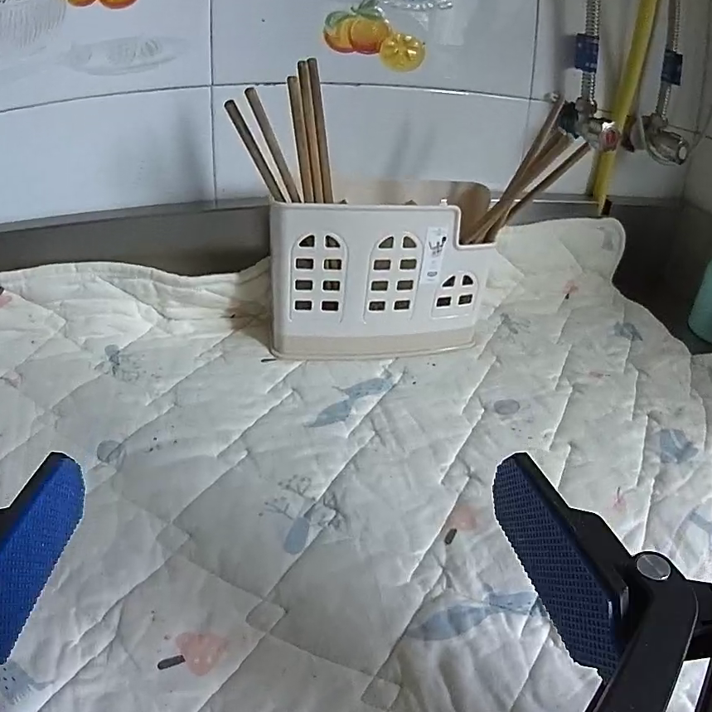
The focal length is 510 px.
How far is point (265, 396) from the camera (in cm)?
40.1
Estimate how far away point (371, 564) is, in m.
0.269
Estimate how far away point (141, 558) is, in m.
0.268
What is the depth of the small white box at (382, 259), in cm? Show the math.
Physical size ≈ 15.5 cm
Edges: (381, 180), (385, 356)
Size in the image = √((385 − 381)² + (356 − 180)²) = 176 px
Depth = focal length × physical size / size in the image = 510 × 15.5 / 176 = 44.9 cm
